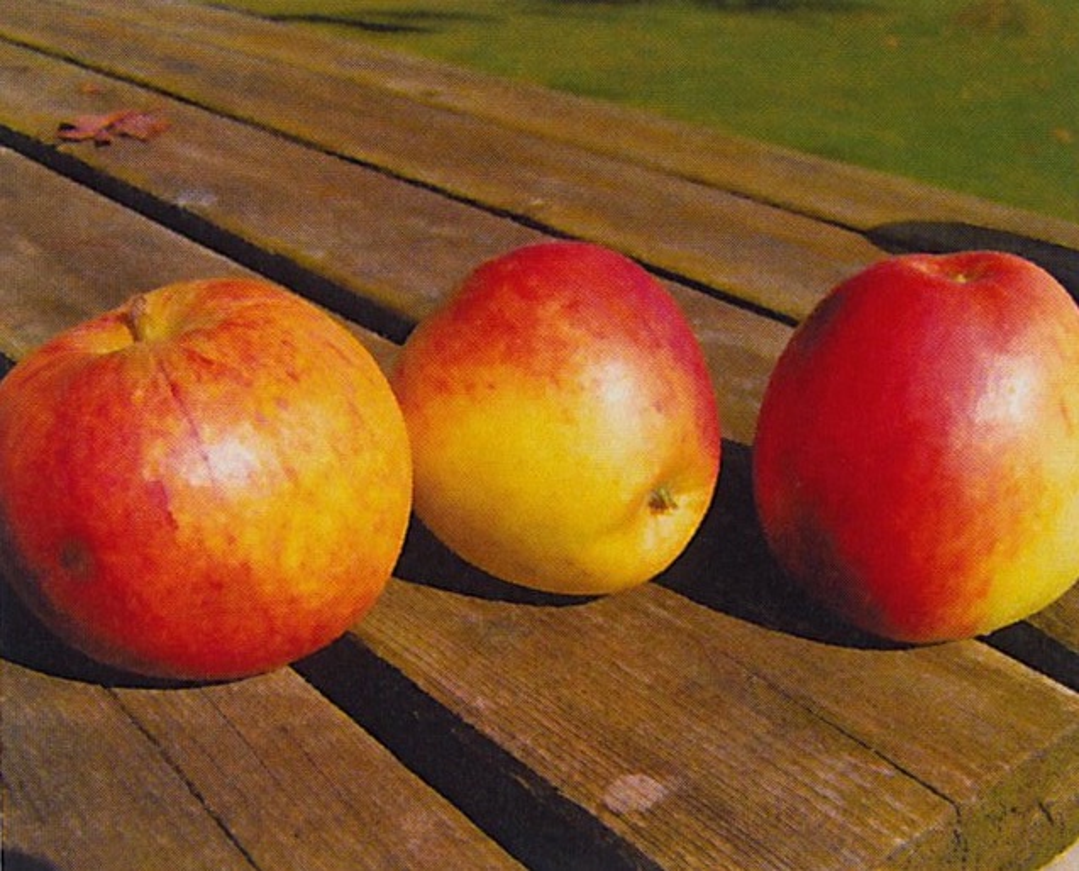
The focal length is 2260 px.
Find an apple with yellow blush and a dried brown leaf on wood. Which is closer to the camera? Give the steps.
Apple with yellow blush: at (559, 419), depth: about 48.5 cm
Dried brown leaf on wood: at (114, 126), depth: about 78.2 cm
Comparison: 48.5 < 78.2
Answer: apple with yellow blush
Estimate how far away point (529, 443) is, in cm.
48.5
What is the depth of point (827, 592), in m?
0.48
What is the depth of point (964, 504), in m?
0.48
